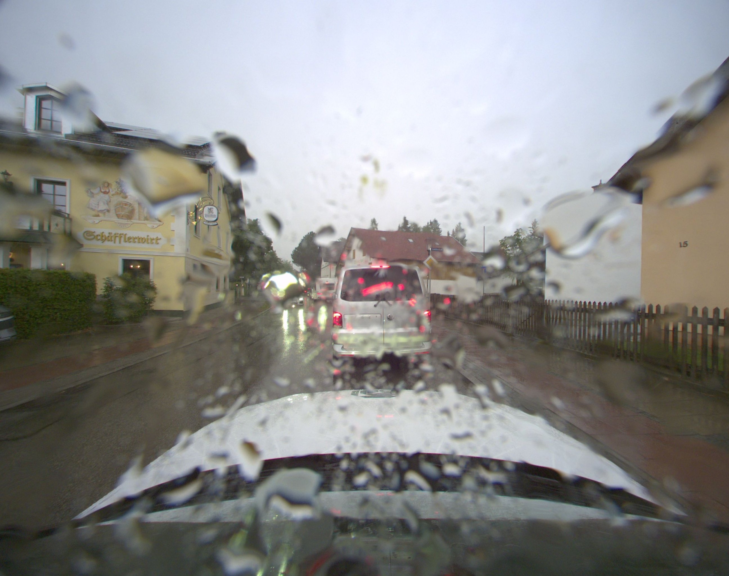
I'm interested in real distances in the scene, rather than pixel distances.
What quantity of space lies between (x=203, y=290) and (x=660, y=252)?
60.6 ft

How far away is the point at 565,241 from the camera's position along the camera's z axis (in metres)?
18.4

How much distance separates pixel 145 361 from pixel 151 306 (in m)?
6.16

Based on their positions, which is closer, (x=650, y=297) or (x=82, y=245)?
(x=650, y=297)

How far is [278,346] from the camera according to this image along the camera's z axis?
7.39 m

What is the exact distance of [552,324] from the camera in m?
6.27

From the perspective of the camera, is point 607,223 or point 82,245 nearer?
point 82,245

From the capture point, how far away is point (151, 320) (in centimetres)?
1094

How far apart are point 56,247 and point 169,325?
16.2 ft

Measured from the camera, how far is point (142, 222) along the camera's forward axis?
1171 cm

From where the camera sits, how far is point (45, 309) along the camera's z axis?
8327 millimetres

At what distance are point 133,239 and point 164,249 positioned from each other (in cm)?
116

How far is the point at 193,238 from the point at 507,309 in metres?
14.1

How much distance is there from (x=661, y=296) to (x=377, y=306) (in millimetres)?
6994

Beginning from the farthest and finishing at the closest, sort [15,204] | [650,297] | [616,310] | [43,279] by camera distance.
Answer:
[15,204]
[43,279]
[650,297]
[616,310]

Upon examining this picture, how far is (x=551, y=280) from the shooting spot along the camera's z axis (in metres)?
19.1

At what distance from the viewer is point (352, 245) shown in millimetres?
39122

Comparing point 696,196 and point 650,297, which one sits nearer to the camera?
point 696,196

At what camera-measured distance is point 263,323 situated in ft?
39.0

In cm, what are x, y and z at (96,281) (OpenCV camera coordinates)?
(-939, -15, 938)

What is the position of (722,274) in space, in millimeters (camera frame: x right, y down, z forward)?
(7190, -228, 5552)

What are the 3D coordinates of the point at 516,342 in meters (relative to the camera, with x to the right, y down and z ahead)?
(3.72, 1.39, 6.90)

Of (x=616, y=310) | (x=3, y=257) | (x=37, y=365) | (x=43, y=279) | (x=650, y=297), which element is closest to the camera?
(x=616, y=310)
